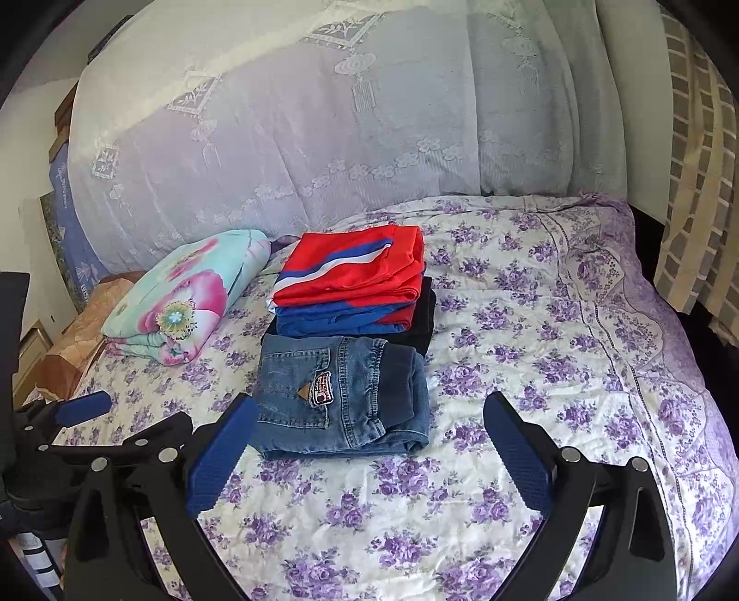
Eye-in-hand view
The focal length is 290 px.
**Give the depth of the point at [208, 514] relative to the camera.**
25.6cm

**Along the viewing direction, how far away is the point at [419, 99]?**
46.8cm

**Could you estimate how far the point at [208, 142] is from the camera?**
57.8cm

**How far is it from the point at [419, 99] over to the point at [208, 514]?**
80.8cm

